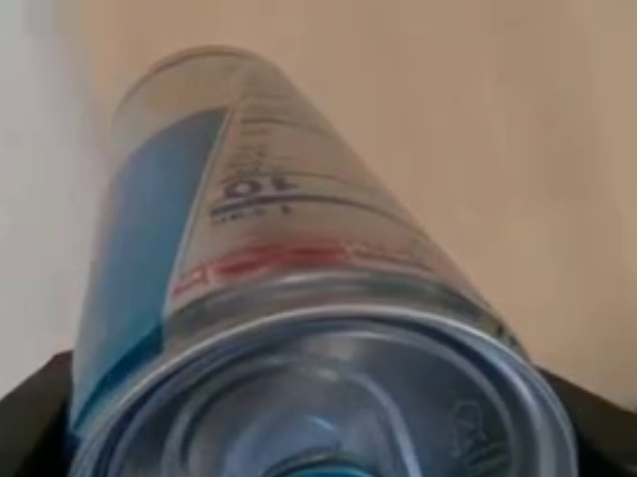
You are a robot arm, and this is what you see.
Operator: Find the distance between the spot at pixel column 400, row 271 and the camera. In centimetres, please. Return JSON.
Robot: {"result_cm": 8.0}
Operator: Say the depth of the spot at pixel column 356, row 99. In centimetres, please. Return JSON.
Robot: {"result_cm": 23.7}
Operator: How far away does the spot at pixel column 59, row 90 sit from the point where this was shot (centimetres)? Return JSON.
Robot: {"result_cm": 32.4}
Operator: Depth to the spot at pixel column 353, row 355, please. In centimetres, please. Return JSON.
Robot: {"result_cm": 7.9}
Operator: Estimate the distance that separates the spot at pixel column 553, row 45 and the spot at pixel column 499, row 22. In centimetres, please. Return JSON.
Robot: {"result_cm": 1.9}
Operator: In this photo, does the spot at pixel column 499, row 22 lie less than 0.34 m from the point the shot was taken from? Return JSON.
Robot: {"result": true}
